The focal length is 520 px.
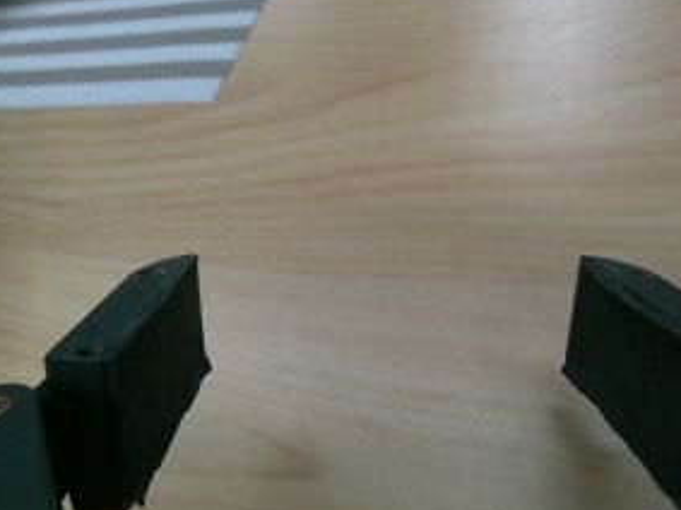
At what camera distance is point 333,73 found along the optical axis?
19.5cm

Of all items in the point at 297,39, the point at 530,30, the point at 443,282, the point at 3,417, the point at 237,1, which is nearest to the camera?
the point at 3,417

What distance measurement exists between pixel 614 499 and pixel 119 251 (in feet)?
0.483

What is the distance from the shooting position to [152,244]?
0.164 m

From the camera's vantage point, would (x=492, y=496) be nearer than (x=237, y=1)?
Yes

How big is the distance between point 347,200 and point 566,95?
0.257ft

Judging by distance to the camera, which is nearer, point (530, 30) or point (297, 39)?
point (530, 30)

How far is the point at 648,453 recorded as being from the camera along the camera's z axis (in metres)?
0.074

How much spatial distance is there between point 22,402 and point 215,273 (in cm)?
9.1

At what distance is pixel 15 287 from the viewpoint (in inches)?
6.49

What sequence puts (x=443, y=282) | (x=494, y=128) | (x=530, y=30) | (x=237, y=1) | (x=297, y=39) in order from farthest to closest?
1. (x=237, y=1)
2. (x=297, y=39)
3. (x=530, y=30)
4. (x=494, y=128)
5. (x=443, y=282)

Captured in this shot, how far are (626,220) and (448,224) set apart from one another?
4.6cm

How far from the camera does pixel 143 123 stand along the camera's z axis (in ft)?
0.655

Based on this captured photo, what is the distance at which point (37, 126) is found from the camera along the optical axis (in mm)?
213

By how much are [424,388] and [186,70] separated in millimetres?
163

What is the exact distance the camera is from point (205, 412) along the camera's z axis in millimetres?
129

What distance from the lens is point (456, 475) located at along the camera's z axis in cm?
11.0

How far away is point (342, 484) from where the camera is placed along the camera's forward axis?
113mm

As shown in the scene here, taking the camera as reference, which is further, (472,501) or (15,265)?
(15,265)

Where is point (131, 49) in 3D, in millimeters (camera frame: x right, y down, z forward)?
(-93, -91, 232)

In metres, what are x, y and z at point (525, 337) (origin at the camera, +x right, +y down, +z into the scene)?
(0.044, 0.020, 0.124)

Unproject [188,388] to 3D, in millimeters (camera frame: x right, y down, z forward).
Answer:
(-26, 23, 90)

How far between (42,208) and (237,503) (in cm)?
12.9
